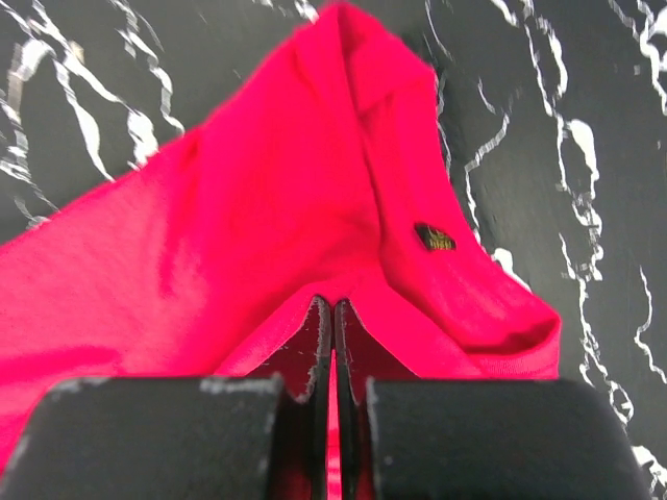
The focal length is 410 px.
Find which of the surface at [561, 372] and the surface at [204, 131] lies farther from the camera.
The surface at [561, 372].
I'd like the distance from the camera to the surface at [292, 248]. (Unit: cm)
21.0 cm.
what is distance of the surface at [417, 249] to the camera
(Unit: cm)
21.0 cm.
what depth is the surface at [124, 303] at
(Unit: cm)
22.2 cm.
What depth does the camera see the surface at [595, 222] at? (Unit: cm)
21.4 cm.
